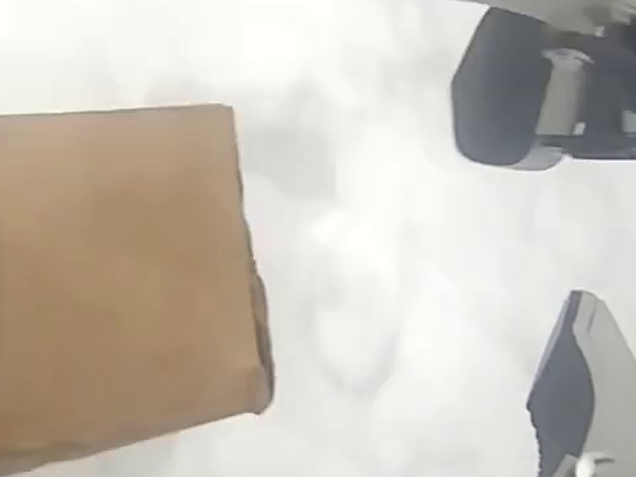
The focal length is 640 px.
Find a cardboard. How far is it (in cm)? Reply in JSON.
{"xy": [88, 291], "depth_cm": 14.9}
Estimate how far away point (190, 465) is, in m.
0.243
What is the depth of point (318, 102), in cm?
27.5
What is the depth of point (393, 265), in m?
0.283
